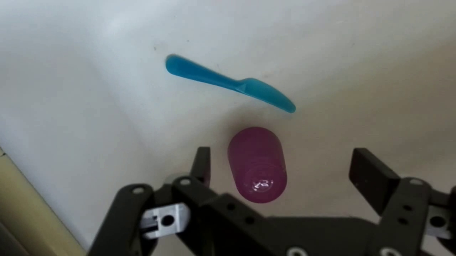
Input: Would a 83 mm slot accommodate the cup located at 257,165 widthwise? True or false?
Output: true
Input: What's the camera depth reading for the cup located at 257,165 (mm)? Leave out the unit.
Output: 291
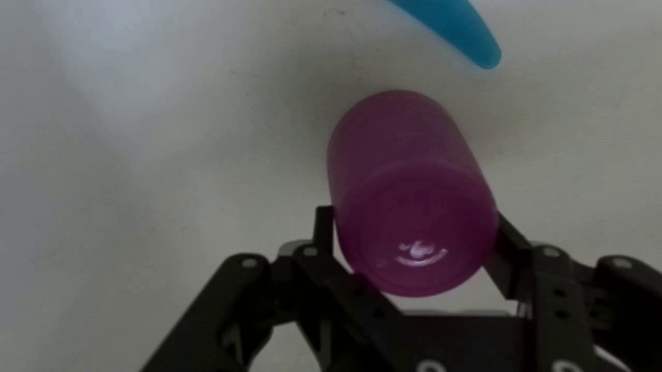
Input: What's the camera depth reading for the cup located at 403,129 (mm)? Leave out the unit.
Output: 157
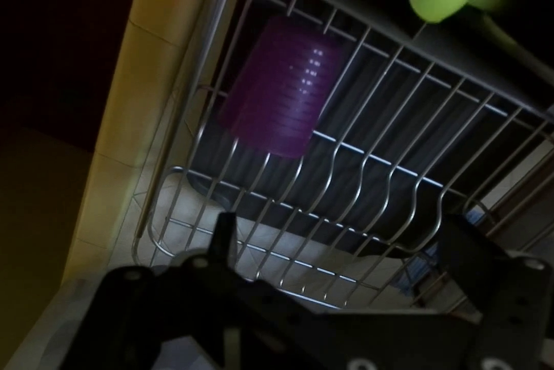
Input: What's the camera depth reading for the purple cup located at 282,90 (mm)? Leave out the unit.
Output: 293
